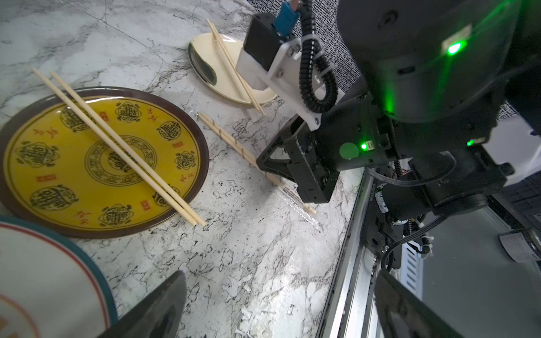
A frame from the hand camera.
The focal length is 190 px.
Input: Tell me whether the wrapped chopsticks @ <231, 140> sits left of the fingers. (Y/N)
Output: Y.
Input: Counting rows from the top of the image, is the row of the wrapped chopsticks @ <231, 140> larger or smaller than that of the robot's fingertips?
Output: Smaller.
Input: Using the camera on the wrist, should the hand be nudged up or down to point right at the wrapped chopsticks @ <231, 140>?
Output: Up.
